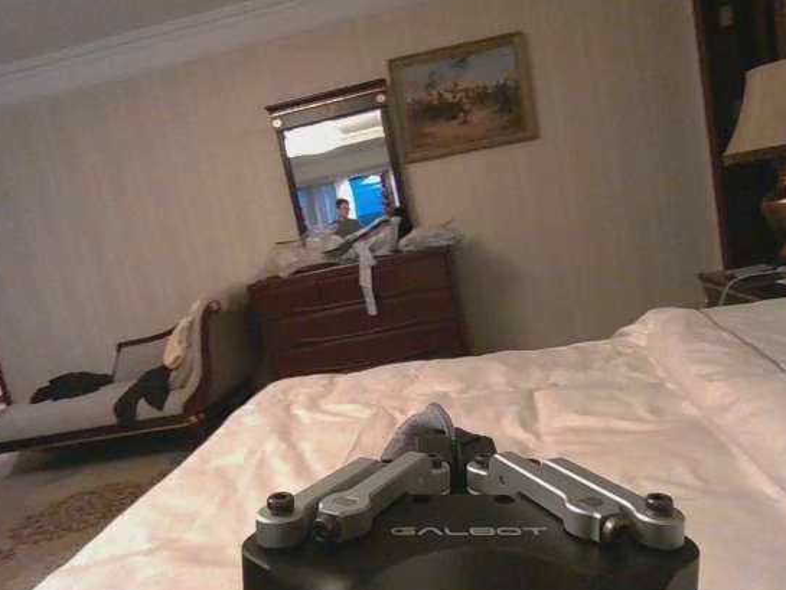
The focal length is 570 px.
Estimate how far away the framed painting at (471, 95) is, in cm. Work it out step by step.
Actual size ≈ 83.9 cm
Opposite edges: (393, 111), (531, 84)
Size in the image = √((531 - 393)² + (111 - 84)²) = 141 px
Depth = focal length × actual size / size in the image = 570 × 83.9 / 141 = 339.2 cm
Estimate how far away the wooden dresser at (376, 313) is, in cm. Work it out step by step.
Actual size ≈ 115.5 cm
Opposite edges: (261, 335), (458, 299)
Size in the image = √((458 - 261)² + (335 - 299)²) = 200 px
Depth = focal length × actual size / size in the image = 570 × 115.5 / 200 = 329.2 cm
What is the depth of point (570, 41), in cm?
330.6
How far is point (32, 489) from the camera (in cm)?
318.4
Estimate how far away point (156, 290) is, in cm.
382.5
